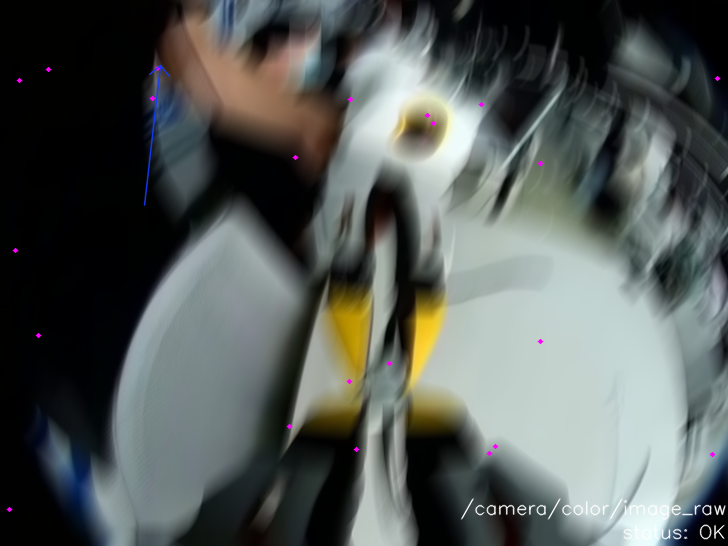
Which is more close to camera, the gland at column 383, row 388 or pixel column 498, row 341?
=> The gland at column 383, row 388
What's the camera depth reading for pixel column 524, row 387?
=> 11.2in
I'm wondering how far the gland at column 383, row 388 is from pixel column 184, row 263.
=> 9.5in
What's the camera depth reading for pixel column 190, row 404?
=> 7.2in
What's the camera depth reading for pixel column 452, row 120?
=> 3.8in
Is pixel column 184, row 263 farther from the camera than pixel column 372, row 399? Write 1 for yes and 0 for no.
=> 1
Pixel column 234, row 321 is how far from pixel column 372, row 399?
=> 9.5in
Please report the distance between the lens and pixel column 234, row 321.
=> 10.5in
